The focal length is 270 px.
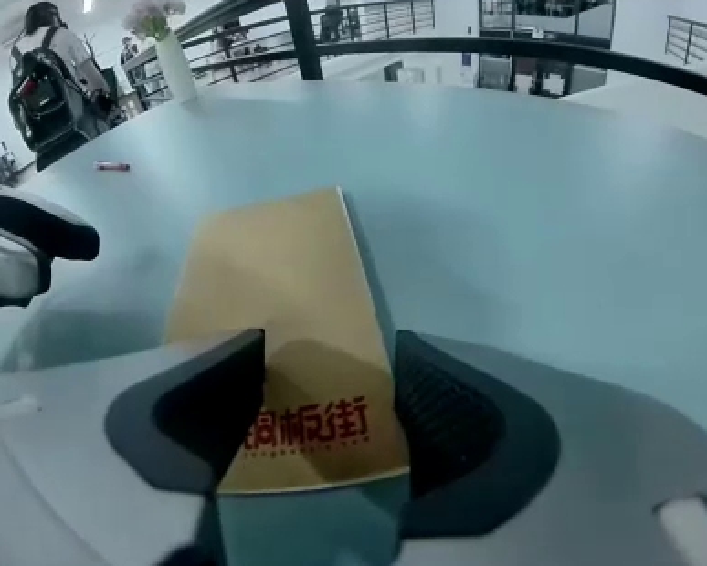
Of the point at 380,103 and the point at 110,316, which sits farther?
the point at 380,103

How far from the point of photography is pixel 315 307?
0.14m

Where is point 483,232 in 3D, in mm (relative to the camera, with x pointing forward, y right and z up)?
(160, 79, 27)

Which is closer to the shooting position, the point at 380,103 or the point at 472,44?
the point at 380,103

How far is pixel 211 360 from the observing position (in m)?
0.08

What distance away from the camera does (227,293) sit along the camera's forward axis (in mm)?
153

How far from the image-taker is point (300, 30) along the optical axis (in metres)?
0.55

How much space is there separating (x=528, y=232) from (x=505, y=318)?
6.3cm

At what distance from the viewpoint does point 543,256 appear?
143mm

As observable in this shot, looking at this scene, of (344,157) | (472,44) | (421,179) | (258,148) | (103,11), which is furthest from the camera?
(103,11)

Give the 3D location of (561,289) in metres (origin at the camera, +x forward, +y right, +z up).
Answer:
(0.129, 0.107, -0.009)

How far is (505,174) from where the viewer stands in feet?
0.62

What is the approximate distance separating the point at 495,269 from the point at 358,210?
0.10 m

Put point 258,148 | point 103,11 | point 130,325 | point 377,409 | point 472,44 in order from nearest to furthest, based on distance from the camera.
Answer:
point 377,409 < point 130,325 < point 258,148 < point 472,44 < point 103,11

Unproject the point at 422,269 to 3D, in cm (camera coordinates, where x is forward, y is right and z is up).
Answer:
(15.2, 3.8, 0.7)

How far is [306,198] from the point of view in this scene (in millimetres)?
199

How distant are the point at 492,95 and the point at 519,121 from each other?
8.9 centimetres

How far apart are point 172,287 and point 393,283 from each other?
5.58 inches

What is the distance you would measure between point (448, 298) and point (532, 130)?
0.22 meters

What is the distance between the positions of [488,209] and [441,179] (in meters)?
0.05

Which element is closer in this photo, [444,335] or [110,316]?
[444,335]

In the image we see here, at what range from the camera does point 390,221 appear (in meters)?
0.18

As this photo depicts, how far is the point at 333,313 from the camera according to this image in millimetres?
137
